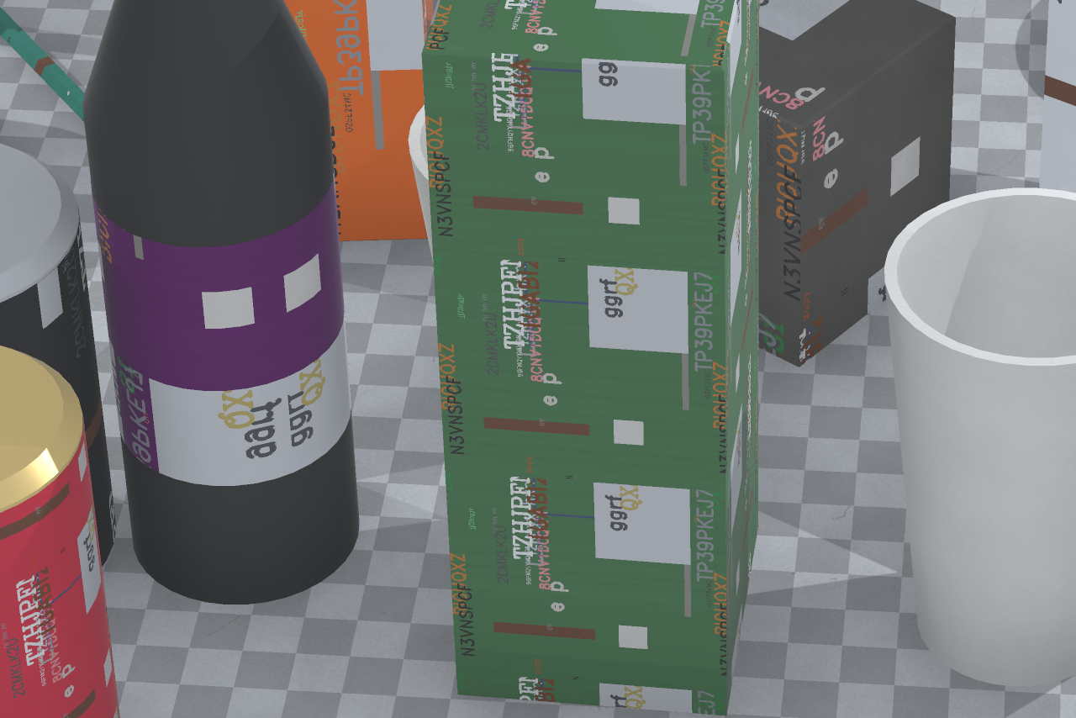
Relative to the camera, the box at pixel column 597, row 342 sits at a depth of 998 millimetres.
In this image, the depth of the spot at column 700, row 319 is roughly 989 millimetres.
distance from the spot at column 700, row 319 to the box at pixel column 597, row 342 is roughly 26 millimetres
